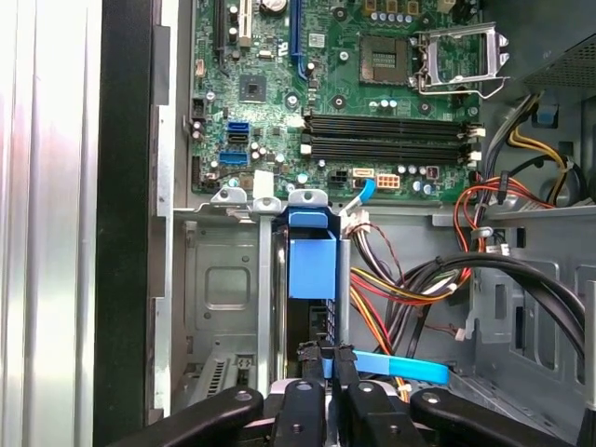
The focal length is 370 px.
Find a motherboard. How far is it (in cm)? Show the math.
Position in the image: (304, 95)
Opposite edges: (192, 101), (478, 101)
Apparent span = 478 - 192 = 286 px
Real span ≈ 24.3 cm
Distance from the camera = focal length * real span / apparent span = 370 * 24.3 / 286 = 31.4 cm
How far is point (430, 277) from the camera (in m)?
0.27
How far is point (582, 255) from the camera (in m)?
0.22
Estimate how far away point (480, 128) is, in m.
0.30
